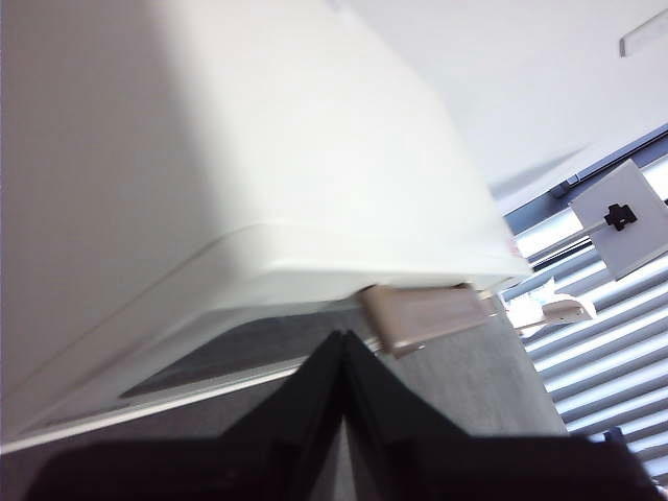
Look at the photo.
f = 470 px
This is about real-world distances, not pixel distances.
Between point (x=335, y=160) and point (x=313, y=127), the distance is 0.014 metres.
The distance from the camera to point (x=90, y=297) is 0.137 metres.
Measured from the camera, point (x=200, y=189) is 0.118 metres away.
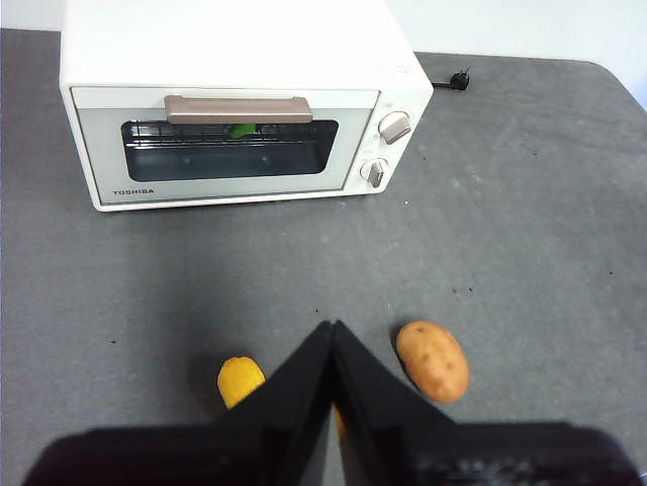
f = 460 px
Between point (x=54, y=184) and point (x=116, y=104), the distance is 0.216 metres.
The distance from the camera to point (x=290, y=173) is 0.556 metres.
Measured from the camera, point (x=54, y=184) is 0.556 metres away.
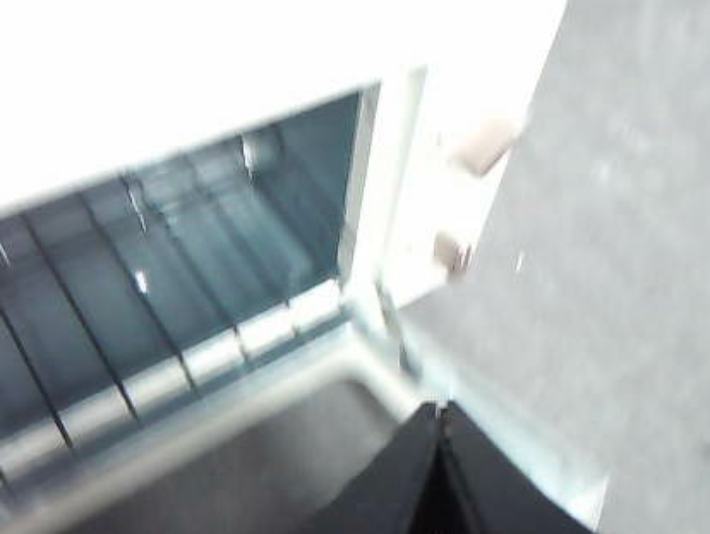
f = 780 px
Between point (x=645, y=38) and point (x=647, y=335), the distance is 0.281 metres.
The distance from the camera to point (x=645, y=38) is 0.606 metres.
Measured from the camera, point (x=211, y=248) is 0.413 metres away.
